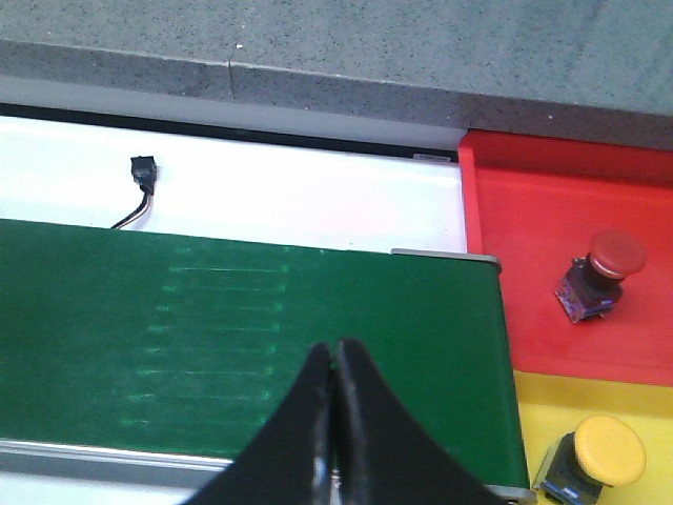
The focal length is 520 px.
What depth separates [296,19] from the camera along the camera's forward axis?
1.639ft

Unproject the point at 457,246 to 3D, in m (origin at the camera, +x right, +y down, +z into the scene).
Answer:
(0.111, 0.006, 0.462)

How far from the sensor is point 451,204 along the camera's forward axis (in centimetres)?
49.3

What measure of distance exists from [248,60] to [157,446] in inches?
12.62

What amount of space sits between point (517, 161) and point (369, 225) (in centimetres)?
16.4

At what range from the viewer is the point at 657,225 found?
1.601 feet

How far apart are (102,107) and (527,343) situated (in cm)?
44.8

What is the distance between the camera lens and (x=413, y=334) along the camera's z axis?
0.332 meters

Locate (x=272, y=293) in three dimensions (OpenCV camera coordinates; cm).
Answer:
(-4.0, 3.5, 34.5)

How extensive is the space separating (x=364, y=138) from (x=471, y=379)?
0.286 m

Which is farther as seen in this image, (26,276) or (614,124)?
(614,124)

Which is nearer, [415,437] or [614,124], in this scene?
[415,437]

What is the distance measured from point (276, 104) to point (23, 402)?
309 millimetres

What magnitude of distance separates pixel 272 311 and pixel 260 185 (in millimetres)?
190

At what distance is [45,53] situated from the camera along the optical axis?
1.508 feet

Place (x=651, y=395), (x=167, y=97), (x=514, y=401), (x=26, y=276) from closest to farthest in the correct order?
(x=514, y=401) → (x=26, y=276) → (x=651, y=395) → (x=167, y=97)

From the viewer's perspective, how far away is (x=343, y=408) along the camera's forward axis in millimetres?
88

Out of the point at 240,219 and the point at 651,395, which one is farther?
the point at 240,219

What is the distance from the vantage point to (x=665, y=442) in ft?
1.190

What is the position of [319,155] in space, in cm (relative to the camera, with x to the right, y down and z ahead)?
(-1.4, -8.6, 52.6)

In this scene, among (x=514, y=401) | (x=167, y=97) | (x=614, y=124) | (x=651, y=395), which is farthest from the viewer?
(x=167, y=97)

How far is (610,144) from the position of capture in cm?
47.9

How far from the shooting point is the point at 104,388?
0.300 metres
